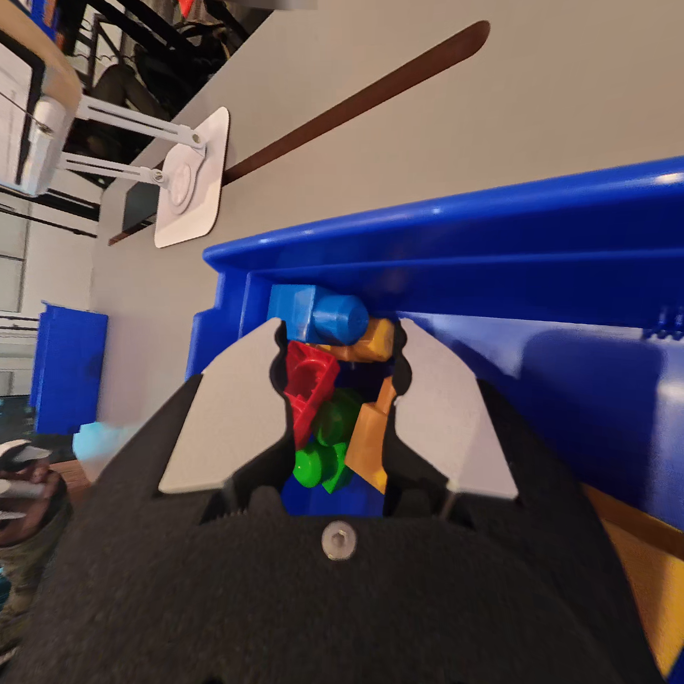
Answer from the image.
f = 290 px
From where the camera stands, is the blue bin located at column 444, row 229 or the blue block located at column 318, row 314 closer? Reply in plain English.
The blue bin is nearer.

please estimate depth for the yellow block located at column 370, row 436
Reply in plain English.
The yellow block located at column 370, row 436 sits about 15.8 cm away.

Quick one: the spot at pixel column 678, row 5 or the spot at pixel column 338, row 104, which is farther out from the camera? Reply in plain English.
The spot at pixel column 338, row 104, I'd say.

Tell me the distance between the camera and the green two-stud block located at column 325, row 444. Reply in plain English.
I'd say 17.0 cm.

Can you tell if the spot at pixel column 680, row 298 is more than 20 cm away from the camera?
No

